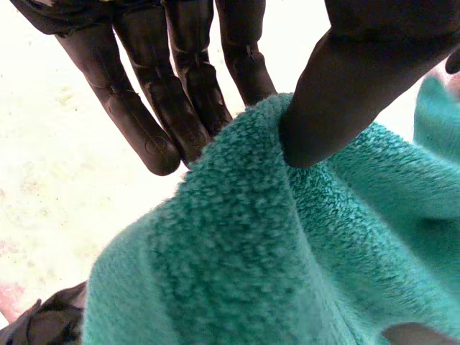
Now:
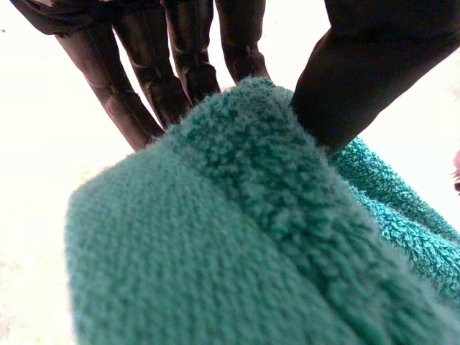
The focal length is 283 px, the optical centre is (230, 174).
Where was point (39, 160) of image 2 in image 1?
[12, 80]
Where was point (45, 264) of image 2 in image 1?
[30, 190]
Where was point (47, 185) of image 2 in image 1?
[24, 107]
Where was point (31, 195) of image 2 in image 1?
[8, 118]
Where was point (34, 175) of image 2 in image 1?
[8, 96]
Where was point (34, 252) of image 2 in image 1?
[17, 178]
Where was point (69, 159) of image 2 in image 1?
[46, 81]
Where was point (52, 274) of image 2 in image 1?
[38, 201]
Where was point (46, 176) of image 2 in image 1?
[22, 98]
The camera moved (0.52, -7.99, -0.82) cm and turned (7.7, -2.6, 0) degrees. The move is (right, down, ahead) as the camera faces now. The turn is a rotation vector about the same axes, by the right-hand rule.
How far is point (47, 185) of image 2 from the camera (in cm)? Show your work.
In image 1: (24, 107)
Lens distortion: small
Corrected for the turn = (24, 107) rotated by (-7.7, 2.6, 0) degrees = (47, 148)
Disparity in y = 148 - 185 = -37 px
Pixels from centre = 148 - 174 = -26 px
Depth = (focal length × move down - pixels from centre × move ahead) / disparity = (283 × (-7.99) - (-26) × (-0.82)) / (-37) = (-2261.17 - 21.32) / (-37) = -2282.49 / (-37) = 61.7 cm
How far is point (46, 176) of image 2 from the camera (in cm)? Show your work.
In image 1: (22, 98)
Lens distortion: small
Corrected for the turn = (22, 98) rotated by (-7.7, 2.6, 0) degrees = (46, 139)
Disparity in y = 139 - 176 = -37 px
Pixels from centre = 139 - 174 = -35 px
Depth = (focal length × move down - pixels from centre × move ahead) / disparity = (283 × (-7.99) - (-35) × (-0.82)) / (-37) = (-2261.17 - 28.7) / (-37) = -2289.87 / (-37) = 61.9 cm
